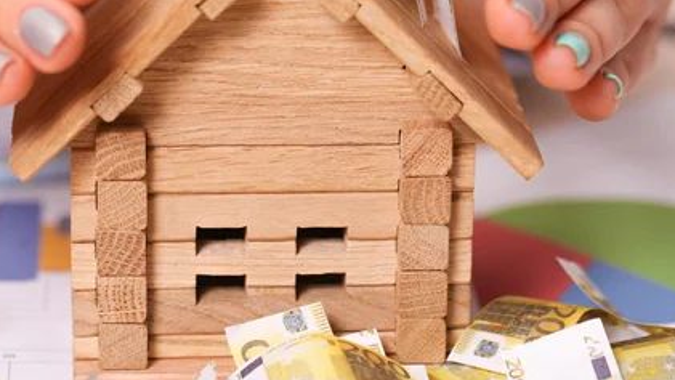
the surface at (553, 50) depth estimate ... 50 centimeters
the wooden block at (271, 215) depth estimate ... 50 centimeters
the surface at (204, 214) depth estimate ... 50 centimeters
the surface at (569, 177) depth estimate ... 63 centimeters
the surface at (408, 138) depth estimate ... 49 centimeters
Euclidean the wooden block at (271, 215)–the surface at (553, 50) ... 8 centimeters
